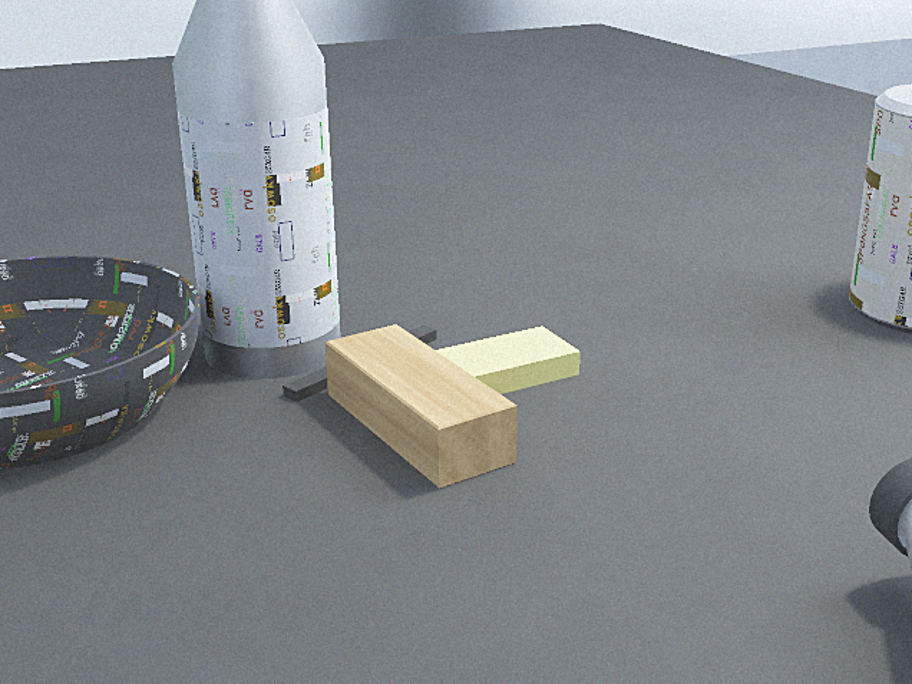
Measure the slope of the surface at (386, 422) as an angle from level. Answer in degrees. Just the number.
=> 90
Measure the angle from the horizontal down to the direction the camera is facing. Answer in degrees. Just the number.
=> 24
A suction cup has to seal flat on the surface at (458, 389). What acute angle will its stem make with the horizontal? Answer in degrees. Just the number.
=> 90
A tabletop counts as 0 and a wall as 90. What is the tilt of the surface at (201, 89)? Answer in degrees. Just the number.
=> 90
